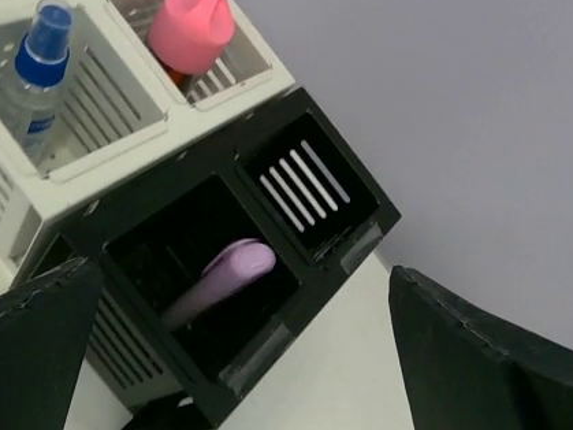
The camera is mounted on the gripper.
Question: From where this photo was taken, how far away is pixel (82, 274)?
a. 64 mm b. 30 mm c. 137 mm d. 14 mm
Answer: c

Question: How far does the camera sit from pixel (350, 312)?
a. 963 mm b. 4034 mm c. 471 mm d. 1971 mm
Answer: c

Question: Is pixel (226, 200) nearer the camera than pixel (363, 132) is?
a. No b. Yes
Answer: b

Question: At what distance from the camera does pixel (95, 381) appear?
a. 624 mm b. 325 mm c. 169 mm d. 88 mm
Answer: b

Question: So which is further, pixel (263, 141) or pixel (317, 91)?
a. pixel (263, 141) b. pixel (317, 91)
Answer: b

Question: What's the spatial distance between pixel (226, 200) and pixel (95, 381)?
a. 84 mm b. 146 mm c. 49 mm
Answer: b

